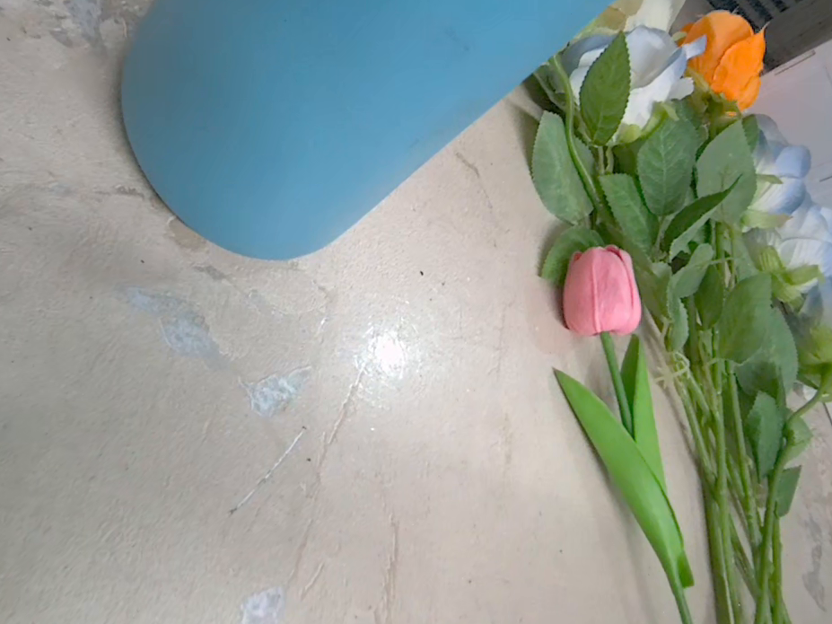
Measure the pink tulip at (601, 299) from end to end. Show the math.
Physical size ~ 4.0 cm
Endpoints: (599, 247), (603, 332)
Size in the image = sqrt((603 - 599)**2 + (332 - 247)**2) = 85 px
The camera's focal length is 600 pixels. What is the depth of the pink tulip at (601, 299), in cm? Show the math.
Depth = focal length * physical size / size in the image = 600 * 4.0 / 85 = 28.2 cm
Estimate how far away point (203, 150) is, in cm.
17.7
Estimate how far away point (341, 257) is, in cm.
24.8
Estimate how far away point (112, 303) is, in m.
0.194
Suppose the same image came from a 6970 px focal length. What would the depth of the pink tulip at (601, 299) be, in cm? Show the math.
Depth = focal length * physical size / size in the image = 6970 * 4.0 / 85 = 328.0 cm
